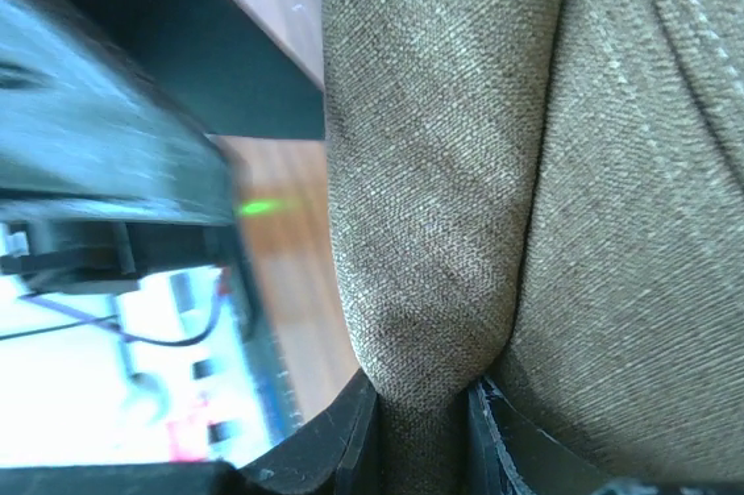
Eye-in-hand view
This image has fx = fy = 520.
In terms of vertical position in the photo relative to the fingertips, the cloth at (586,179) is further up.
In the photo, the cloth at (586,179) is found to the right of the gripper.
